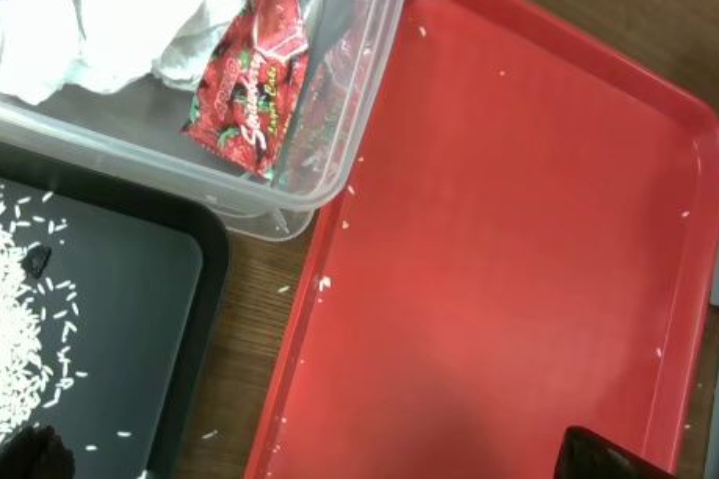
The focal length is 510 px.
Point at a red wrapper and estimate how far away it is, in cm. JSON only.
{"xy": [256, 71], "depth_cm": 27.3}
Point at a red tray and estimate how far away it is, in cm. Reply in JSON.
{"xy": [498, 327], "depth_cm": 33.0}
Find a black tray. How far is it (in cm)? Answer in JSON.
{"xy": [144, 254], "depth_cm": 26.7}
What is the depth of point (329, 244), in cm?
29.7
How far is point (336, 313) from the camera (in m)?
0.297
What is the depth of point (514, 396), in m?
0.332
